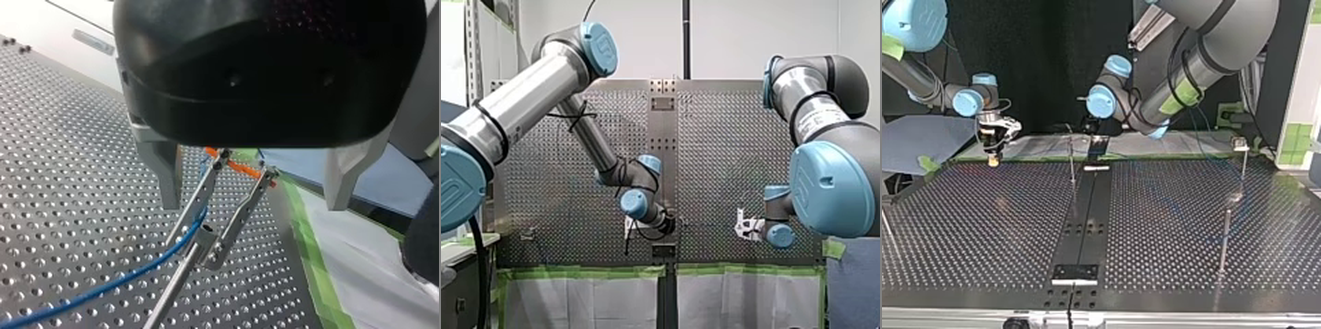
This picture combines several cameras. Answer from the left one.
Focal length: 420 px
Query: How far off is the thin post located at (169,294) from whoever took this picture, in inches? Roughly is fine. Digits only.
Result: 9
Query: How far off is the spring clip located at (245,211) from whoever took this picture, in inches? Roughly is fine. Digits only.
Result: 8
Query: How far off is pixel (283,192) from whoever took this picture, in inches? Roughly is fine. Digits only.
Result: 30
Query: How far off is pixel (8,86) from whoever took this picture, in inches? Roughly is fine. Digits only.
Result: 23
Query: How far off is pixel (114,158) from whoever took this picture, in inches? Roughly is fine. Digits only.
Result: 21
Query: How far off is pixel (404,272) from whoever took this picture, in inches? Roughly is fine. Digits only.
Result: 30
